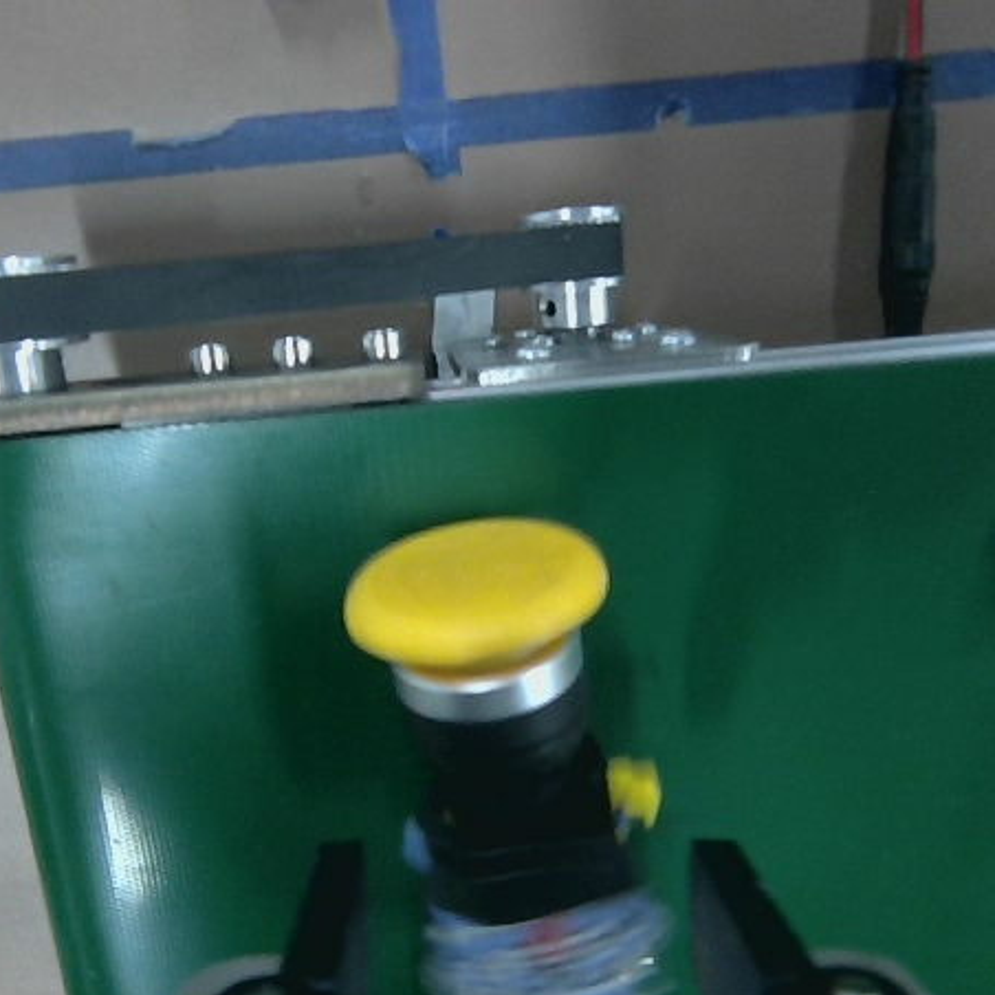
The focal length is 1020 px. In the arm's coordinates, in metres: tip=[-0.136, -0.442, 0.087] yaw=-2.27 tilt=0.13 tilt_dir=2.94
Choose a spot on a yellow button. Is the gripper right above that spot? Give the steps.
Yellow button: at (461, 599)
Spot straight below the gripper: (516, 869)
Gap right in the picture ≈ -0.008 m
Gap up in the picture ≈ 0.047 m
Picture right, in the arm's axes = (cos(yaw), sin(yaw)) = (cos(-2.27), sin(-2.27)) = (-0.644, -0.765)
Picture up, in the arm's axes = (-sin(yaw), cos(yaw)) = (0.765, -0.644)
Move = gap right × picture right + gap up × picture up = -0.008 × (-0.644, -0.765) + 0.047 × (0.765, -0.644) = (0.041, -0.024) m
Goal = tip + move = (-0.136, -0.442) + (0.041, -0.024) = (-0.095, -0.466) m
Distance to move = √(0.041² + (-0.024)²) = 0.048 m
Lined up (within 0.02 m)? 0.048 ≥ 0.02, so no
